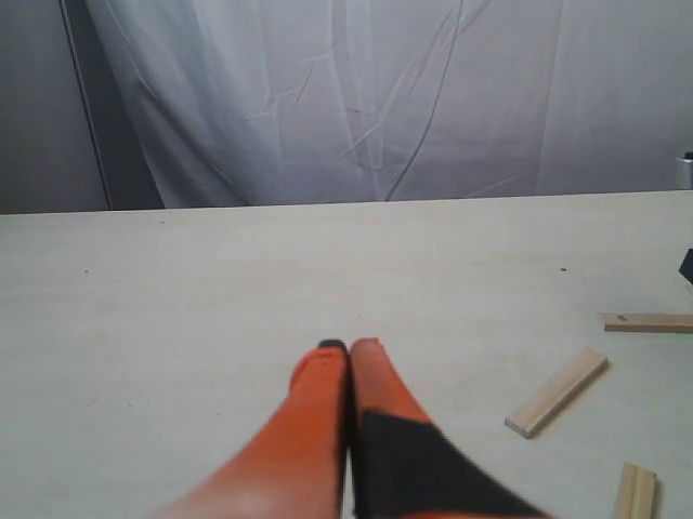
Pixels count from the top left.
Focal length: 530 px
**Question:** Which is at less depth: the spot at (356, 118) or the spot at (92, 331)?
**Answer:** spot at (92, 331)

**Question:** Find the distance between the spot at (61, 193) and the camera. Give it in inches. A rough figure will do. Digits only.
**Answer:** 39

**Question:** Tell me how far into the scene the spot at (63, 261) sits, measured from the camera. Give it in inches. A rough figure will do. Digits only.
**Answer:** 23

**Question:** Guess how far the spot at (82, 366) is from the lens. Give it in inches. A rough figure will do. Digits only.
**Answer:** 17

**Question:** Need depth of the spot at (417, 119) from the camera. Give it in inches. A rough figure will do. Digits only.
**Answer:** 32

